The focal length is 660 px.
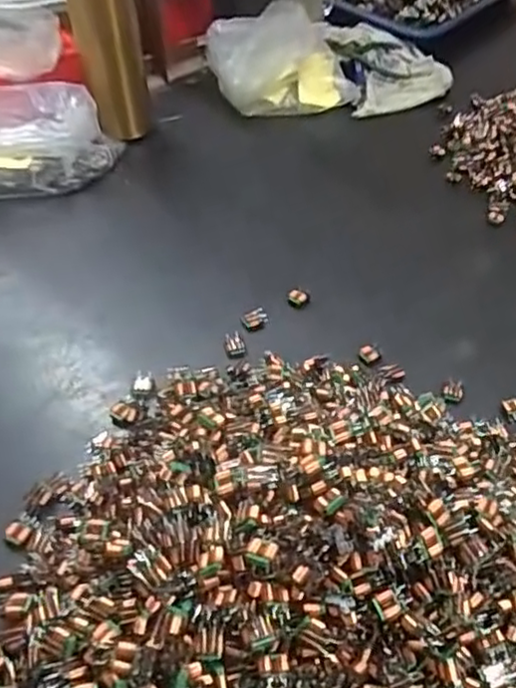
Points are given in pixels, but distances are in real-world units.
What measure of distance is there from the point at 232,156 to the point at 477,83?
479 mm

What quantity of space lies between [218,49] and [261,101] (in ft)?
0.234

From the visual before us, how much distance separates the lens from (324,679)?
33.1 centimetres

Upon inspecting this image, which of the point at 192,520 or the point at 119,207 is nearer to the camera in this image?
the point at 192,520

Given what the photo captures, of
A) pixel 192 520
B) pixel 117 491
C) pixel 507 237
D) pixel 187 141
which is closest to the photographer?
pixel 192 520

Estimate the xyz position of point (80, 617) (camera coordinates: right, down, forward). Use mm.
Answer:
(-92, 145, 357)

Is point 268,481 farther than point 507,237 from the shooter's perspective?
No

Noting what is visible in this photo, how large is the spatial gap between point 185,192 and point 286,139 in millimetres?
140

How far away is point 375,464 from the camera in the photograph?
0.380m

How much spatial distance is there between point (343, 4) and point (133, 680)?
906mm

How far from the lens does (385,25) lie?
2.916 feet

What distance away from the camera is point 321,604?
33.7cm

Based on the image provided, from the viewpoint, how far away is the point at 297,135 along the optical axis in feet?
2.530

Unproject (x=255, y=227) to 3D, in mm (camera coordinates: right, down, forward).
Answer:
(0, -125, 715)

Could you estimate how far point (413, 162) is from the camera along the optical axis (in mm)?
728

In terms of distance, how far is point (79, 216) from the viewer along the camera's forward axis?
2.285ft

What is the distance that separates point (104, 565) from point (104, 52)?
64.8 centimetres

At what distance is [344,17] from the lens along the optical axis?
94.0 cm

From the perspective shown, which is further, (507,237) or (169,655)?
(507,237)

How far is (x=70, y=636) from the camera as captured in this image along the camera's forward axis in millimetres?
347

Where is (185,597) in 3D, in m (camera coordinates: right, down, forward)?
(-0.036, 0.130, 0.340)

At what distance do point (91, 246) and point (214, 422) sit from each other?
347 millimetres

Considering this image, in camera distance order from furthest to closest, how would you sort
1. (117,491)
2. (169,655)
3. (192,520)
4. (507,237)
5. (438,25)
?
1. (438,25)
2. (507,237)
3. (117,491)
4. (192,520)
5. (169,655)
